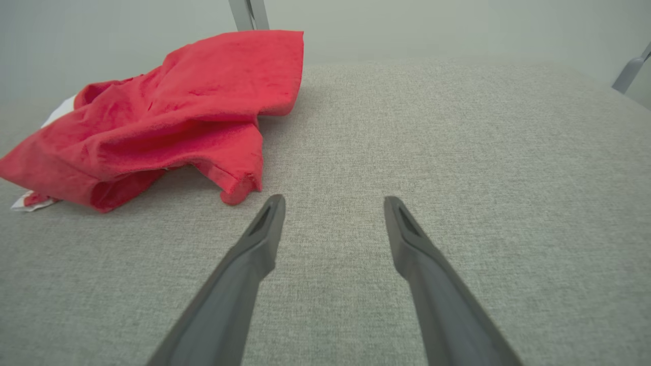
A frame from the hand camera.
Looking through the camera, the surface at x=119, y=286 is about 14.3 centimetres away.
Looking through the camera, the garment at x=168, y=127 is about 15.3 centimetres away.
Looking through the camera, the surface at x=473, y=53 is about 61.2 centimetres away.
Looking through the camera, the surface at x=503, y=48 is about 59.9 centimetres away.
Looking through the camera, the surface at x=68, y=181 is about 15.0 centimetres away.
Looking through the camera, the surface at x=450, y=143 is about 20.1 centimetres away.
